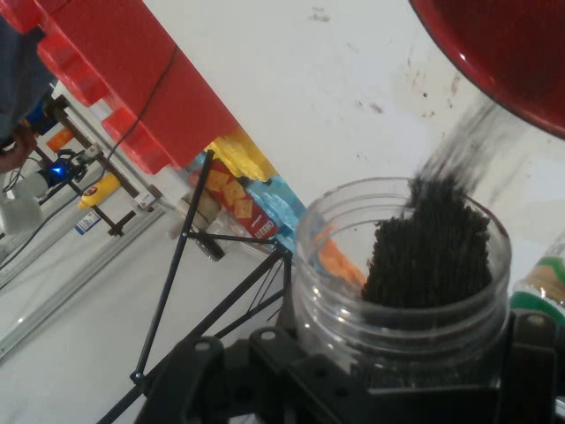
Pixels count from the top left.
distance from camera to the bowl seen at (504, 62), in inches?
8.1
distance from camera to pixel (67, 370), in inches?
82.4
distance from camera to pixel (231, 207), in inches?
44.5
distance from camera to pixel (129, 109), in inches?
32.8
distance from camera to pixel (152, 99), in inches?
33.2
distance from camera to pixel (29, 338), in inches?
98.4
